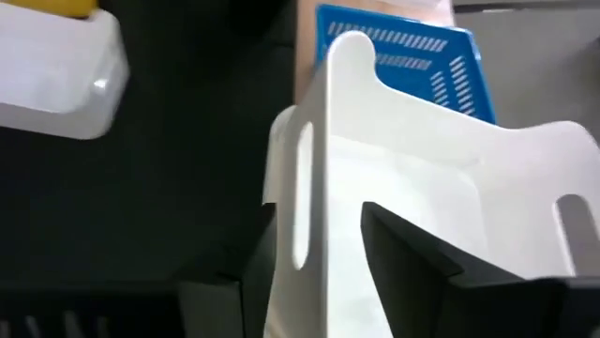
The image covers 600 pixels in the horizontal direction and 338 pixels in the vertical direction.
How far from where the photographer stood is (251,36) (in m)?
0.49

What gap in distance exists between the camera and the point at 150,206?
0.37 metres

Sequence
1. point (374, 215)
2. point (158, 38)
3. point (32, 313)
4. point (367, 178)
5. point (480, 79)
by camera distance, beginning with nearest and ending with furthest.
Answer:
1. point (32, 313)
2. point (374, 215)
3. point (367, 178)
4. point (480, 79)
5. point (158, 38)

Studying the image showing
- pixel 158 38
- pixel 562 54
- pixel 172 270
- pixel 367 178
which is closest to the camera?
pixel 367 178

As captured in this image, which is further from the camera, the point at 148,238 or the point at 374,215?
the point at 148,238

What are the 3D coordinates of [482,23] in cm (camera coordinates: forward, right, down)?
(195.3, 119.4, -93.1)

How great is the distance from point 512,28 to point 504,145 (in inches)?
92.43

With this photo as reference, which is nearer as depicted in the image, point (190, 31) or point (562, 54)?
point (190, 31)

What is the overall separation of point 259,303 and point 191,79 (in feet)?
1.39

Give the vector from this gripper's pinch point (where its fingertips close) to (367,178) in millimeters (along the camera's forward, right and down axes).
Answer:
(100, 38, -12)

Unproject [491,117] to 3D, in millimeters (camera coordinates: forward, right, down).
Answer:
(251, 161, -42)

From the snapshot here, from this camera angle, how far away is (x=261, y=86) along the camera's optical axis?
1.516ft

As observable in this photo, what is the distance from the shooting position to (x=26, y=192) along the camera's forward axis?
1.138 ft

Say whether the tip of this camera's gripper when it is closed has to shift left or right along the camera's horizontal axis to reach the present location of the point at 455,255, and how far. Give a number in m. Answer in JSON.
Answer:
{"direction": "right", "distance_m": 0.025}

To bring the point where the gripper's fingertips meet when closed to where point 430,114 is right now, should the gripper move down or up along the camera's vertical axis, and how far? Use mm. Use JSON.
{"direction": "up", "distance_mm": 56}

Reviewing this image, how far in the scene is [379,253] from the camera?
0.300 feet

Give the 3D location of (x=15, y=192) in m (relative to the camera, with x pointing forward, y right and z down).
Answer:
(0.344, -0.317, 0.027)

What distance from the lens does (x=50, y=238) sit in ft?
1.10

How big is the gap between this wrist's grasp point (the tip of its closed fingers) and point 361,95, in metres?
0.10

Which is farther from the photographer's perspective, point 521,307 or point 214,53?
point 214,53

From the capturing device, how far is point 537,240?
0.22 meters

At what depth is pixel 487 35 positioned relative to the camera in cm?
192.7

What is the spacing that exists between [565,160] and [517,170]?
0.03 meters

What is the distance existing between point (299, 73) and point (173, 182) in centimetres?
20.8

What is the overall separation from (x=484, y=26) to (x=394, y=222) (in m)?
2.38

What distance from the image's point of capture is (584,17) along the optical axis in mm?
2196

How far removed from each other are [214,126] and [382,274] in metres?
0.37
